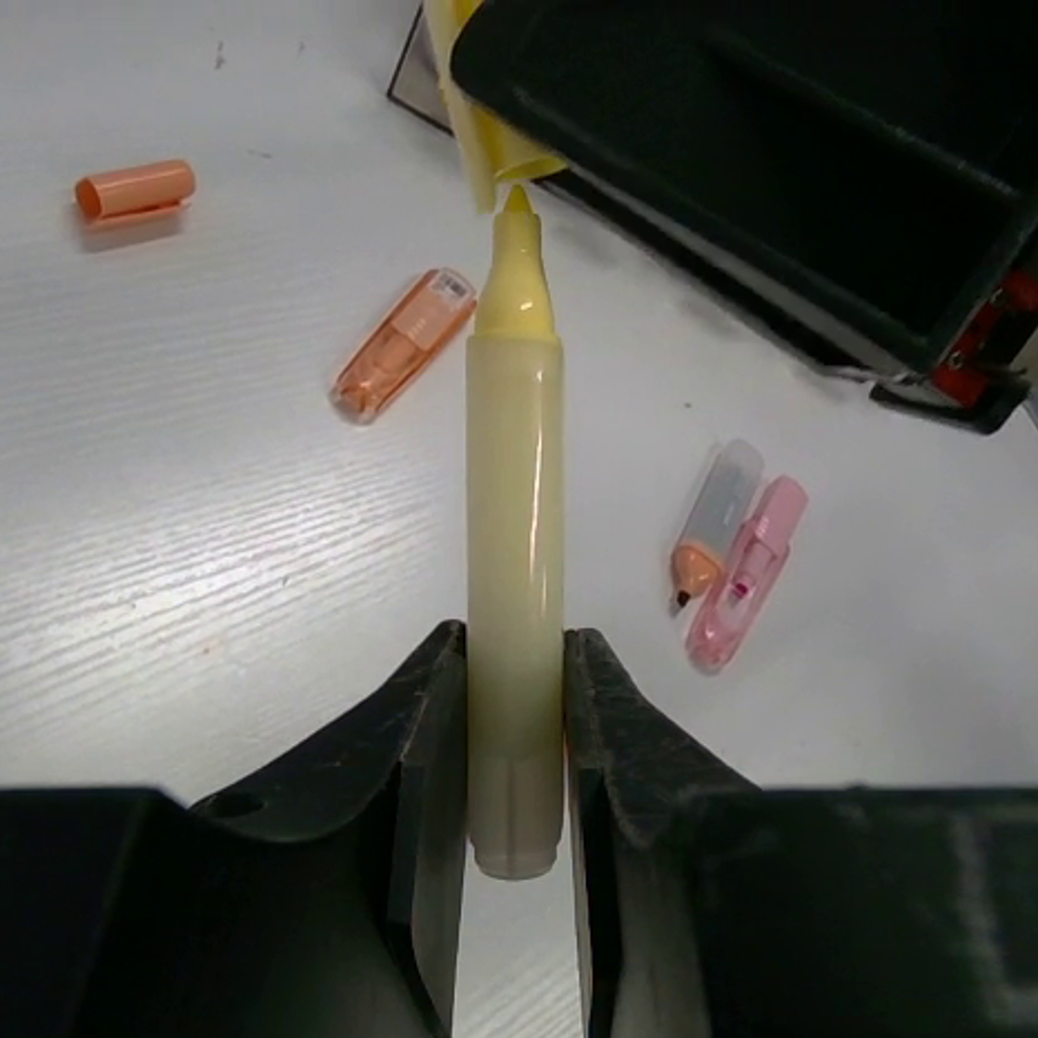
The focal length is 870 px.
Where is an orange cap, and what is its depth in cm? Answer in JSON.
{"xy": [114, 199], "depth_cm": 31.1}
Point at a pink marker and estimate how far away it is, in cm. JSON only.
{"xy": [738, 595], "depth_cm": 39.4}
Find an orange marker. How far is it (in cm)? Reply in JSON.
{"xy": [729, 491], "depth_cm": 41.7}
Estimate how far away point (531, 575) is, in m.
0.124
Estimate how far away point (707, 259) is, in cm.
12.6
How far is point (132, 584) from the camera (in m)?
0.281
